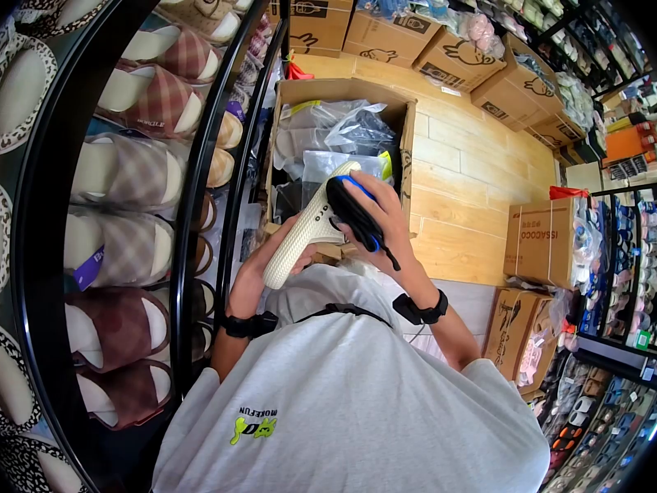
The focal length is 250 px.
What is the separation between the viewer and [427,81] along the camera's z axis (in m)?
1.671

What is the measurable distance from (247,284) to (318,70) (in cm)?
176.7

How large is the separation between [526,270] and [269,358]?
200.4cm

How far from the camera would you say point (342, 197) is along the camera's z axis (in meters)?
0.322

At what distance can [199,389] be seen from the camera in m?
0.281

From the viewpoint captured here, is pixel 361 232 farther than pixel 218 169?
No

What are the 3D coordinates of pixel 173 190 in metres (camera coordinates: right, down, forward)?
(-0.224, -0.082, 0.309)

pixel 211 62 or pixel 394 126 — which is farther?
pixel 394 126

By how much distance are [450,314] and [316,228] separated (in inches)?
10.77

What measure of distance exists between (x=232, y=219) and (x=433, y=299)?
1.565ft

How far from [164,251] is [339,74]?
72.10 inches

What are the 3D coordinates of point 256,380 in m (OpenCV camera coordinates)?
(-0.085, 0.162, 0.266)

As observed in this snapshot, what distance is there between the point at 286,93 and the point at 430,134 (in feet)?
4.392

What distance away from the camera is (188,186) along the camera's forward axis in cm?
31.1

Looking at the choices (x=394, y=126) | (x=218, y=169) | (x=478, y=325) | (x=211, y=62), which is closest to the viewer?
(x=211, y=62)

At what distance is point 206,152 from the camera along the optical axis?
321 millimetres

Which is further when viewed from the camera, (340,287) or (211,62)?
(340,287)

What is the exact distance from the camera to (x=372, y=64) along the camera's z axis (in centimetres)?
153.7

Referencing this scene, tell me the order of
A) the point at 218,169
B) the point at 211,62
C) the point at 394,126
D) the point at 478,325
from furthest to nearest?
1. the point at 478,325
2. the point at 394,126
3. the point at 218,169
4. the point at 211,62

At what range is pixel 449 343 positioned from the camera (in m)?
0.396

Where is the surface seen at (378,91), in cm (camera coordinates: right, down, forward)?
(17.6, -52.6, 72.7)

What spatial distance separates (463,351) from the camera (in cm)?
39.0

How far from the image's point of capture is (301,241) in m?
0.352
